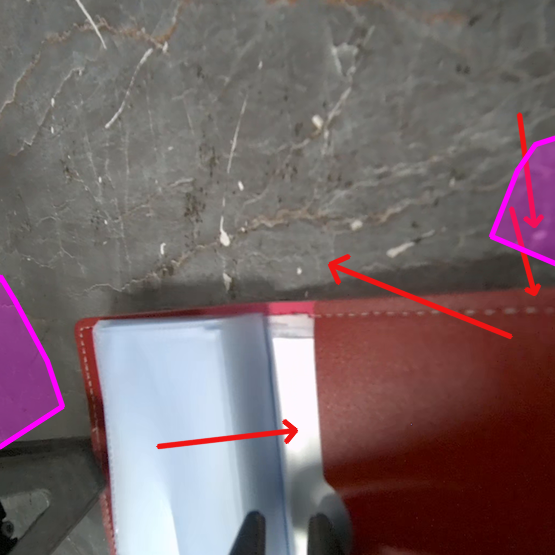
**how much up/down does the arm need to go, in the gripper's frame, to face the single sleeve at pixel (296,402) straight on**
Up: 1.0 in

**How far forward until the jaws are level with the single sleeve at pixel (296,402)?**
0.7 in

